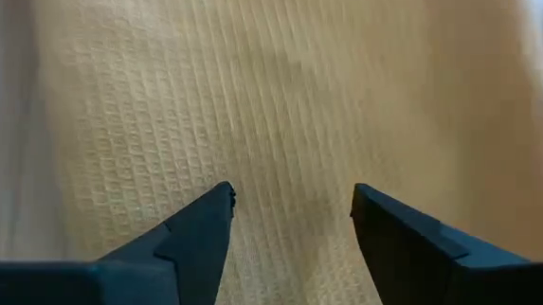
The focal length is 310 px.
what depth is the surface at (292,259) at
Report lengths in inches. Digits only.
4.8

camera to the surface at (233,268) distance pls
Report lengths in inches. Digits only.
4.7

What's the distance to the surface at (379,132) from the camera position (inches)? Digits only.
5.0

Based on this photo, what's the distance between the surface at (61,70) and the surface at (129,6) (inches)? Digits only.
1.4

